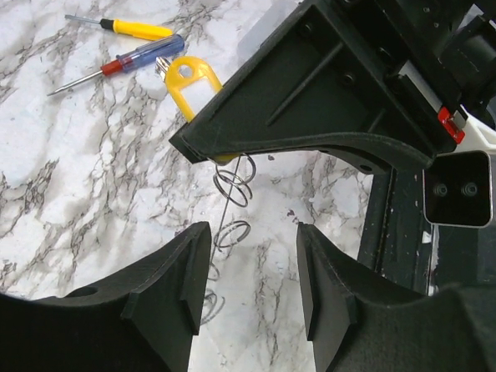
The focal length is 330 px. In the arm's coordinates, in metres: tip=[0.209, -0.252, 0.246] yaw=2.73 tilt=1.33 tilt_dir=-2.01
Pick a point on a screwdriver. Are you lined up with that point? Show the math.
Screwdriver: pixel (149, 32)
Where the gripper would land if it went straight down: (234, 299)
Gap right in the image ≈ -0.139 m
Gap up in the image ≈ 0.356 m
Image right, in the arm's axes = (cos(yaw), sin(yaw)) = (cos(2.73), sin(2.73)) = (-0.916, 0.400)
Image up, in the arm's axes = (-sin(yaw), cos(yaw)) = (-0.400, -0.916)
Move = gap right × image right + gap up × image up = -0.139 × (-0.916, 0.400) + 0.356 × (-0.400, -0.916) = (-0.015, -0.382) m
Goal = tip + move = (0.209, -0.252) + (-0.015, -0.382) = (0.194, -0.634) m
Length of the move = √((-0.015)² + (-0.382)²) = 0.382 m
Lined up (within 0.02 m)? 0.382 ≥ 0.02, so no
